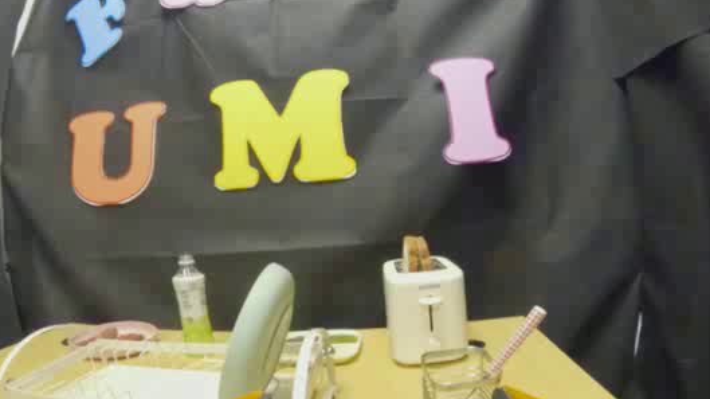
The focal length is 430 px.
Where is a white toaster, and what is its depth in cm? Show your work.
Location: (426, 294)
Edges: (387, 313), (464, 306)
Size in the image = √((464 − 387)² + (313 − 306)²) = 77 px
True size ≈ 12.2 cm
Distance = focal length × true size ÷ size in the image = 430 × 12.2 ÷ 77 = 68.1 cm
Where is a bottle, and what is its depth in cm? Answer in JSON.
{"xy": [188, 281], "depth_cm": 73.0}
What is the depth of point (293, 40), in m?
0.993
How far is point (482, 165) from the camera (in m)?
1.023
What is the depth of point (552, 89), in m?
1.014
